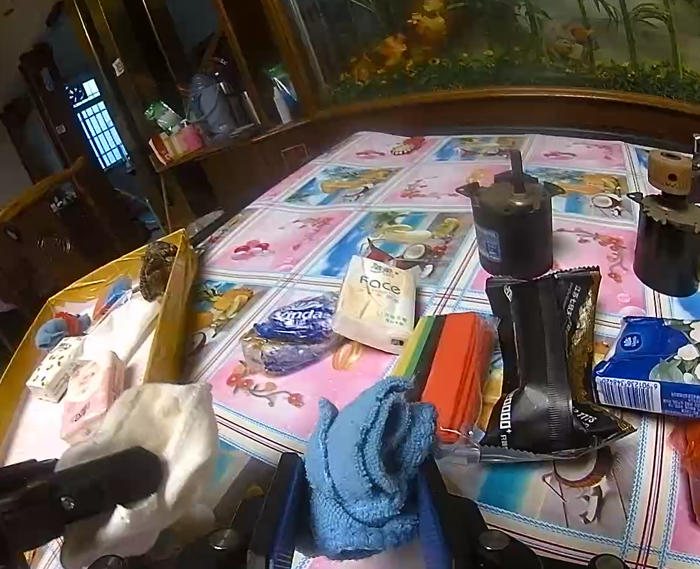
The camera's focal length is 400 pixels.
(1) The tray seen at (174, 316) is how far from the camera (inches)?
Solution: approximately 12.4 in
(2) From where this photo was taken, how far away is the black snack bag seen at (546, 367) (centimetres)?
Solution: approximately 15.5 cm
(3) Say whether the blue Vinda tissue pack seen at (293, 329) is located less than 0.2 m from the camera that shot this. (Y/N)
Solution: N
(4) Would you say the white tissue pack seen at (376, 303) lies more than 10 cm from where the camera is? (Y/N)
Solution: Y
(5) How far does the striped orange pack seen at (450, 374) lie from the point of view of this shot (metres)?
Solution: approximately 0.186 m
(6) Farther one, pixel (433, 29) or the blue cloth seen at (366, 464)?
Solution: pixel (433, 29)
